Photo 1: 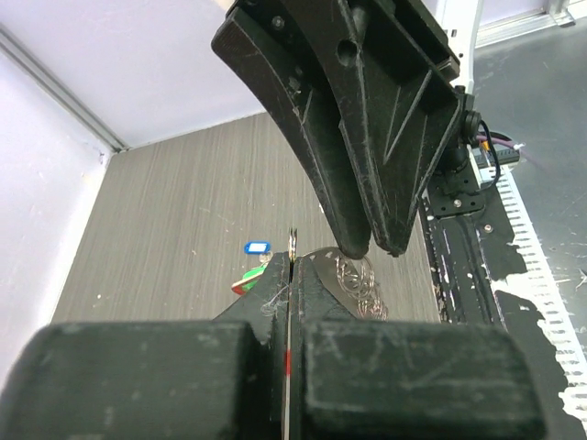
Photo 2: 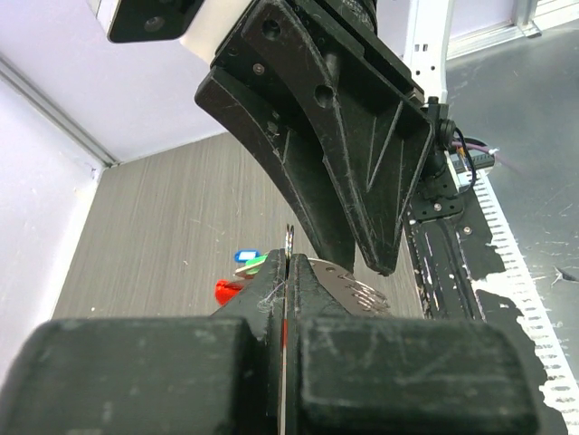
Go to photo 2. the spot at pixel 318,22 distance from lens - 14 centimeters
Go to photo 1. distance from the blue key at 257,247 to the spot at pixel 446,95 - 47 centimeters
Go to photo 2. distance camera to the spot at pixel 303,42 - 13 centimeters
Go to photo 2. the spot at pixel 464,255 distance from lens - 49 centimeters
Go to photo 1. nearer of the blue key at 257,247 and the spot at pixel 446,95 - the spot at pixel 446,95
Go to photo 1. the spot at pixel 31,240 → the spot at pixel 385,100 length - 79 centimeters
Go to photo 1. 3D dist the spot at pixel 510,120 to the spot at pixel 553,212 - 17 centimeters
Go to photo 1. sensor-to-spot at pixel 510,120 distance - 56 centimeters
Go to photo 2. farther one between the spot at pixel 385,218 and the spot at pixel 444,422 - the spot at pixel 385,218
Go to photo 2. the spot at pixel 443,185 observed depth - 54 centimeters
